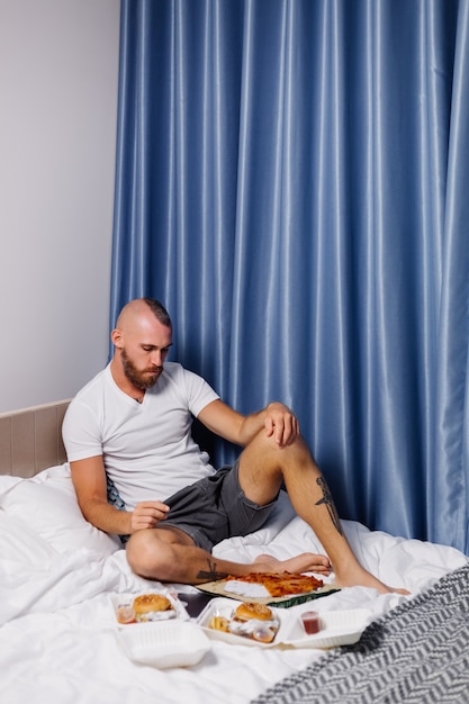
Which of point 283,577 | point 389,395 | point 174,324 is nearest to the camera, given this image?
point 283,577

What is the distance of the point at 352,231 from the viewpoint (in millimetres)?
2396

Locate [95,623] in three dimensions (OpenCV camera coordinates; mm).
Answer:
(-291, 567, 1626)

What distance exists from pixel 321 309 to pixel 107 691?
4.49 feet

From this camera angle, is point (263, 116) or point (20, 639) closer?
point (20, 639)

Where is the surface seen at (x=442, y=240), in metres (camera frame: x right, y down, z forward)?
(0.59, -0.32, 2.19)

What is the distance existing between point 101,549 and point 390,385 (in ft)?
3.10

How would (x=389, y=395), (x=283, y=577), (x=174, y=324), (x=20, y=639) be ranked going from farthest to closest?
1. (x=174, y=324)
2. (x=389, y=395)
3. (x=283, y=577)
4. (x=20, y=639)

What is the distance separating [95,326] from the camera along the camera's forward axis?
276 cm

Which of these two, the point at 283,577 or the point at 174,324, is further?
the point at 174,324

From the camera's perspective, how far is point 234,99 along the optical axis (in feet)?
8.48

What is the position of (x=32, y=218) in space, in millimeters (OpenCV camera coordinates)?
(-635, -418, 2443)

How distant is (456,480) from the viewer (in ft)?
7.22

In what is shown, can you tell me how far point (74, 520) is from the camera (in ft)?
6.72

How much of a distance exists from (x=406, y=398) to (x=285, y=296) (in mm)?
499

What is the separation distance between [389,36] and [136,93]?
957 mm

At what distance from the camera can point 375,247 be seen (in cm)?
229

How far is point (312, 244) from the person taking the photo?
248 centimetres

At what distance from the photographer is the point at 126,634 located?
1.49m

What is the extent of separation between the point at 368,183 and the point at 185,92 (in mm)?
762

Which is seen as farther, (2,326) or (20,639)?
(2,326)

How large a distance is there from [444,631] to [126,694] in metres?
0.61

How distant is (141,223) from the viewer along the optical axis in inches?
108
